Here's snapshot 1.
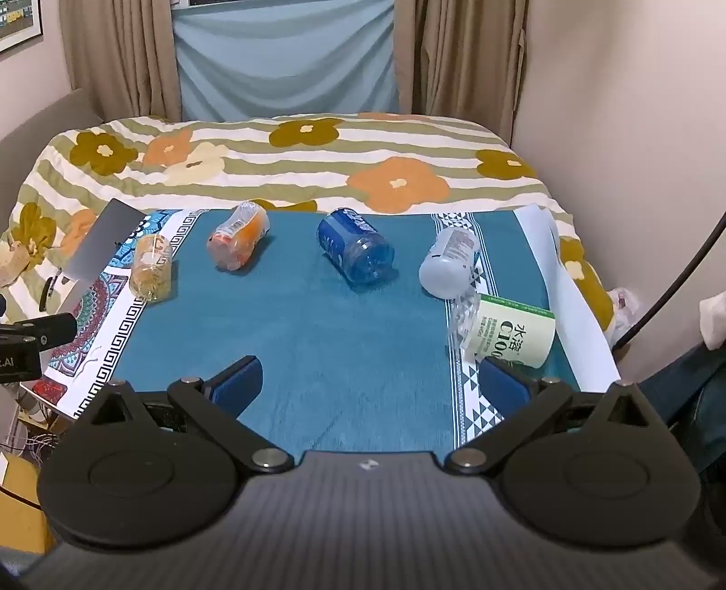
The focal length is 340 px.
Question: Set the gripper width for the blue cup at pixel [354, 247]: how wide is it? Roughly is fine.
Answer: about 6 centimetres

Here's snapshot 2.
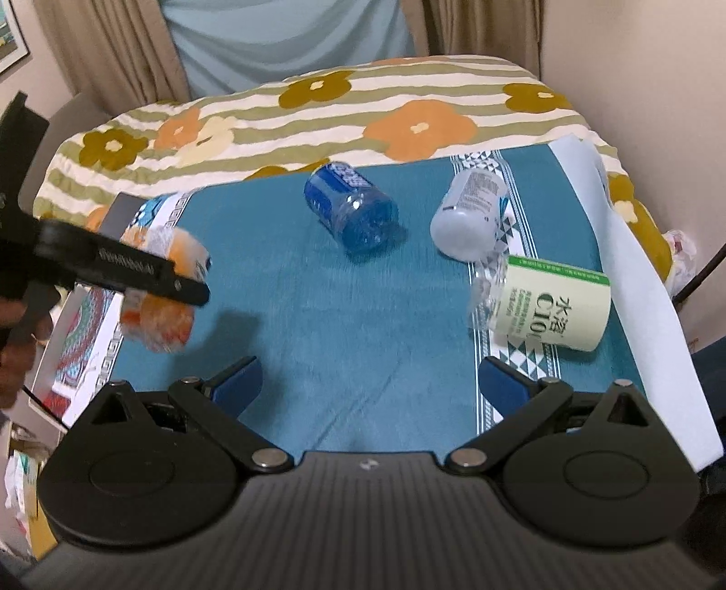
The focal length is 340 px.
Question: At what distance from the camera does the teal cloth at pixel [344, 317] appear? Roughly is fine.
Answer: about 29 centimetres

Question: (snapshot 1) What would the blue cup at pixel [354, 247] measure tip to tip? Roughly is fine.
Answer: about 10 centimetres

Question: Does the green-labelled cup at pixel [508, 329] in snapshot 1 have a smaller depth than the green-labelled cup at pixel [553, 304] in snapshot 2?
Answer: no

